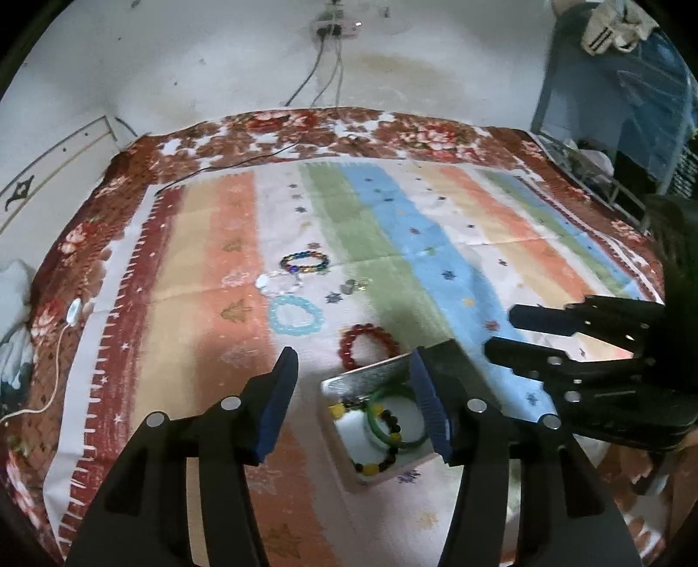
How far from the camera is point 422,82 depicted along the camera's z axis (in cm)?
89.2

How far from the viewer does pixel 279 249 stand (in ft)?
1.36

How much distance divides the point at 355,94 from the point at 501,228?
2.683 feet

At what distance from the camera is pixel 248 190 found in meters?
0.54

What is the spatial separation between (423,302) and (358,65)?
101.0 centimetres

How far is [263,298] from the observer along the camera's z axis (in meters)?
0.34

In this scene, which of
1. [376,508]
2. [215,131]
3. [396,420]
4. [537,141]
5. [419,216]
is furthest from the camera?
[537,141]

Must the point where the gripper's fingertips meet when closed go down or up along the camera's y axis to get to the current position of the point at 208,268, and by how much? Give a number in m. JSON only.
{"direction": "up", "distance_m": 0.066}

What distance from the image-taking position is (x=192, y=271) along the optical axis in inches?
14.25

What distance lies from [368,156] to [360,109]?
1.151 ft

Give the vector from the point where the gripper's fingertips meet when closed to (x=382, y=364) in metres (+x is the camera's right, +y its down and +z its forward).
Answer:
(0.025, 0.032, 0.096)

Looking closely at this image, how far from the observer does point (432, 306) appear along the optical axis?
363mm

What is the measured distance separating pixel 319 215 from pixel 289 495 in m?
0.45

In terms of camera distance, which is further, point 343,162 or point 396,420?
point 343,162

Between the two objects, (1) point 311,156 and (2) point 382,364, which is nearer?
(2) point 382,364

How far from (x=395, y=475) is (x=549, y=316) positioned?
191mm

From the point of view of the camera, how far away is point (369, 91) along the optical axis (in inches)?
35.18

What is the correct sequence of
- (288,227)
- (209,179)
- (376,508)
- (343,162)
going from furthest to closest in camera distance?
(343,162)
(209,179)
(288,227)
(376,508)

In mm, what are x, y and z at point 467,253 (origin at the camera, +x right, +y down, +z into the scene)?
(208, -65, 459)

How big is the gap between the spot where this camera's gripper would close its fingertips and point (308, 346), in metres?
0.18

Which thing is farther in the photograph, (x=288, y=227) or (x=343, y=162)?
(x=343, y=162)

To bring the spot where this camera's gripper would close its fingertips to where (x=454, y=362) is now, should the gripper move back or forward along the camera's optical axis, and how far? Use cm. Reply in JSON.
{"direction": "forward", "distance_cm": 10.5}

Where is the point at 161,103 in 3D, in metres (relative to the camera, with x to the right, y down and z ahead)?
(-0.770, -0.743, 0.666)

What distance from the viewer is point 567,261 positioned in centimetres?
49.8

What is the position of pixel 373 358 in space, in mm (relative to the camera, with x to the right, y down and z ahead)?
(23, 80, 300)

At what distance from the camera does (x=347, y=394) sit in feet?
0.78

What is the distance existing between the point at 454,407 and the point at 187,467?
25.0 centimetres
